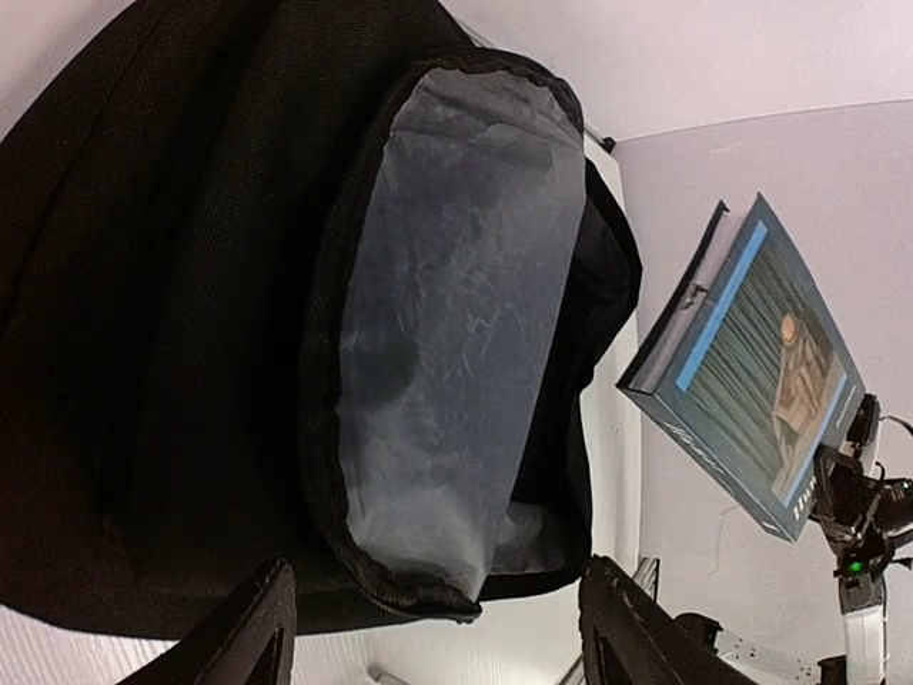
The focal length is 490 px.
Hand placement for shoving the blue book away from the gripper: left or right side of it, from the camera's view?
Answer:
Left.
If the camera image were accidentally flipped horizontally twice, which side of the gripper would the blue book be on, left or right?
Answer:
Right.
